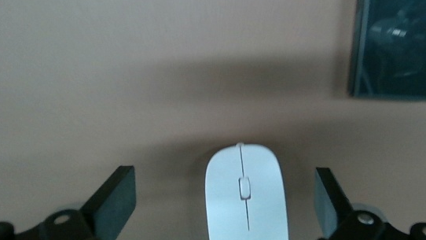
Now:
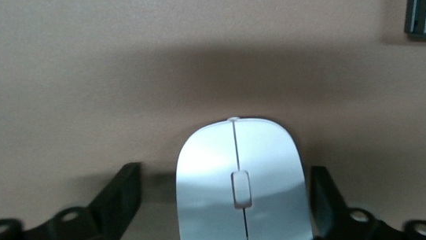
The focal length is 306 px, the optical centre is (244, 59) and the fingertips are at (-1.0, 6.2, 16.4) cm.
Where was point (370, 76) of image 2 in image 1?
[324, 118]
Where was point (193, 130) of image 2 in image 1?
[214, 151]
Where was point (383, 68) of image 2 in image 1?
[332, 113]
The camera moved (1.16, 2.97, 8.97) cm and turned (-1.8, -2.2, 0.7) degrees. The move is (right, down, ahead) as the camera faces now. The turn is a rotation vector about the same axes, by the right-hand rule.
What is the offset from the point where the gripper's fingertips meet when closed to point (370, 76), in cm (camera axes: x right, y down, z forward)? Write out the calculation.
Same point in image 1: (324, 118)
Lens distortion: small
Without the rotation = (324, 118) rotated by (1.8, 2.2, -0.7) degrees = (337, 108)
Shift in x = 337 - 370 = -33 px
Pixels from centre = 337 - 244 = 93 px
Depth = (focal length * move right - pixels from centre * move ahead) / shift = (306 * 1.16 - 93 * 8.97) / (-33) = (354.96 - 834.21) / (-33) = -479.25 / (-33) = 14.5 cm
Right of the camera = (x - centre x) * depth / focal length = (370 - 244) * 14.5 / 306 = 6.0 cm
Down from the camera = (y - centre y) * depth / focal length = (76 - 59) * 14.5 / 306 = 0.8 cm
From the fingertips = (right, down, depth) - fingertips = (6.0, 0.8, 14.5) - (-1.0, 6.2, 16.4) = (7.0, -5.4, -1.9) cm
Between the fingers? no
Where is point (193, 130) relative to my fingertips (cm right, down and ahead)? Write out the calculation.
Same point in image 1: (214, 151)
Lens distortion: small
Without the rotation = (214, 151) rotated by (1.8, 2.2, -0.7) degrees = (227, 141)
Shift in x = 227 - 193 = 34 px
Pixels from centre = 227 - 244 = -17 px
Depth = (focal length * move right - pixels from centre * move ahead) / shift = (306 * 1.16 - (-17) * 8.97) / 34 = (354.96 - (-152.49)) / 34 = 507.45 / 34 = 14.9 cm
Right of the camera = (x - centre x) * depth / focal length = (193 - 244) * 14.9 / 306 = -2.5 cm
Down from the camera = (y - centre y) * depth / focal length = (130 - 59) * 14.9 / 306 = 3.5 cm
From the fingertips = (right, down, depth) - fingertips = (-2.5, 3.5, 14.9) - (-1.0, 6.2, 16.4) = (-1.5, -2.7, -1.5) cm
Between the fingers? no
